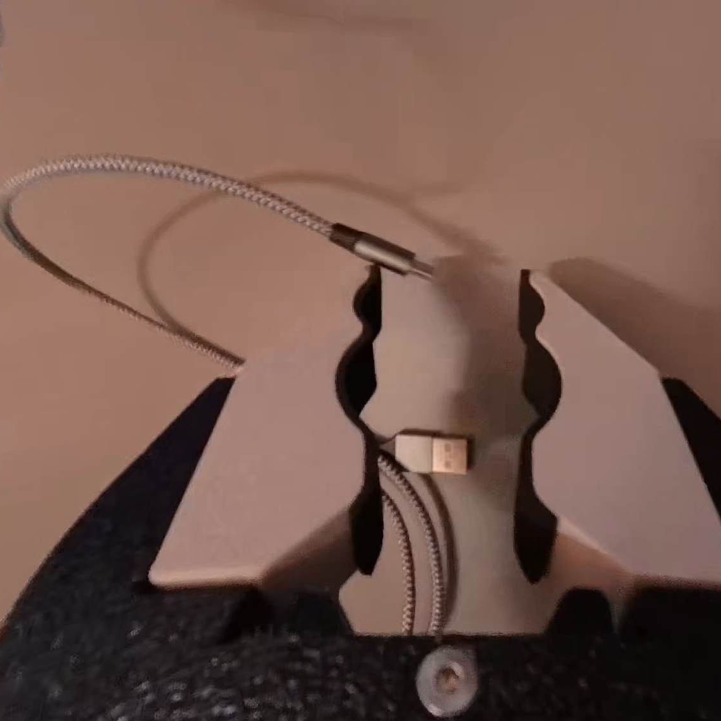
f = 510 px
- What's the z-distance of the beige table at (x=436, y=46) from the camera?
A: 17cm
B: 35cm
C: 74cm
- A
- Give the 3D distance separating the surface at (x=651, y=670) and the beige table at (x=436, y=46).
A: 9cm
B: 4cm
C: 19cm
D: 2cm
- C
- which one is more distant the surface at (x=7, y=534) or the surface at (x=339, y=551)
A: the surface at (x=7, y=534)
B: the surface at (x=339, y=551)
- A
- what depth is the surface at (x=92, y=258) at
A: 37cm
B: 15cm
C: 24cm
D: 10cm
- C
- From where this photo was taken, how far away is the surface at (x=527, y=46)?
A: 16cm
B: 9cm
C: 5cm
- A
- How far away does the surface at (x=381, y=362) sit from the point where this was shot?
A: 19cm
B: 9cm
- A
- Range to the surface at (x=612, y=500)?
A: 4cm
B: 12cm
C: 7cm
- C
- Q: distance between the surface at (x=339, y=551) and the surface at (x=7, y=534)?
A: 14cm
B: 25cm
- B
